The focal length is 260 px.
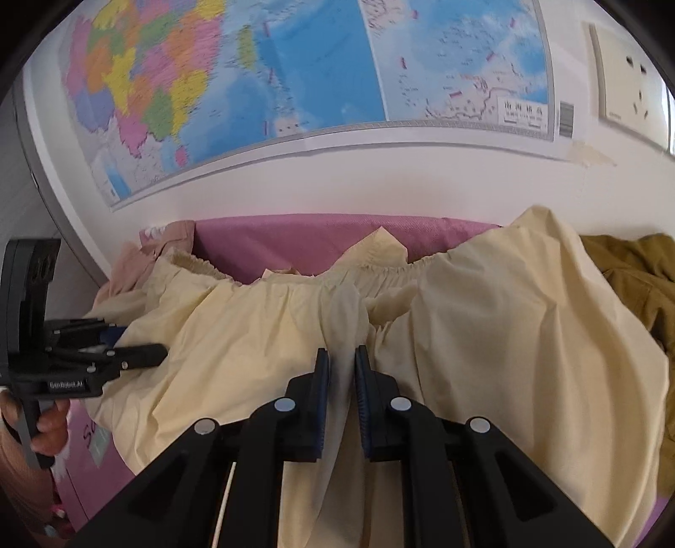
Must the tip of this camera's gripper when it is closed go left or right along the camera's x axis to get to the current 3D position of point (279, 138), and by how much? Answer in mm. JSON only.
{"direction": "left", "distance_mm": 54}

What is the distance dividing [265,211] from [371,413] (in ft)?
0.90

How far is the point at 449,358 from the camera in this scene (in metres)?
0.10

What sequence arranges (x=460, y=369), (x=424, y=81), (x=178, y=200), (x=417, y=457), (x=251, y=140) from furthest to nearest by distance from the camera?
(x=178, y=200), (x=251, y=140), (x=424, y=81), (x=460, y=369), (x=417, y=457)

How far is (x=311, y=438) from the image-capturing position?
66mm

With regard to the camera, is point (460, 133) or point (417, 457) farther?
point (460, 133)

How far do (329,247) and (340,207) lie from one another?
0.162ft

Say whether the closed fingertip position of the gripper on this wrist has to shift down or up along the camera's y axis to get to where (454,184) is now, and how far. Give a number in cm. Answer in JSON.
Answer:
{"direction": "up", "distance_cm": 12.1}

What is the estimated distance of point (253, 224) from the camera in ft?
1.00

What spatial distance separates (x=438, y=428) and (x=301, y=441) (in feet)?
0.13

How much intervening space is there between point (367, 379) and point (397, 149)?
6.79 inches

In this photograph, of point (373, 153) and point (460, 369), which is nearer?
point (460, 369)

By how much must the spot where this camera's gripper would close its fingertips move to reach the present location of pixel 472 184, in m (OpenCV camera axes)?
(0.106, -0.119, 0.042)

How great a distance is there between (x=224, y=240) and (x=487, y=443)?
0.37 meters

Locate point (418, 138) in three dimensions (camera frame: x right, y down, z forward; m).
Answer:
(0.063, -0.114, 0.165)

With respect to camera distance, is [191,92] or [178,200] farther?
[178,200]

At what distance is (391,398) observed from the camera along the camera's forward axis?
3.25 inches

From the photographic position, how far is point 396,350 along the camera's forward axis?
0.424 ft

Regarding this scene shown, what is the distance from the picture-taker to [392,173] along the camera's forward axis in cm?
19.8

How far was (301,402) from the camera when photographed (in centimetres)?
8.1

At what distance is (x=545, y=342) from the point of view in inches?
3.44

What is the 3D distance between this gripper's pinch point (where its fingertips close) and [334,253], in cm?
17.1

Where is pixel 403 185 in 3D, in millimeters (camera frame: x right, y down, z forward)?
(57, -89, 202)

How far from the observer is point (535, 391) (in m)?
0.08

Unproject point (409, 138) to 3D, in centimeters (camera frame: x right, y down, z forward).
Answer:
(5.7, -11.5, 16.7)

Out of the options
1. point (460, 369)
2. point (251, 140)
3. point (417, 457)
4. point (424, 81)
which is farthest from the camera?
point (251, 140)

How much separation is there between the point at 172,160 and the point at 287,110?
220mm
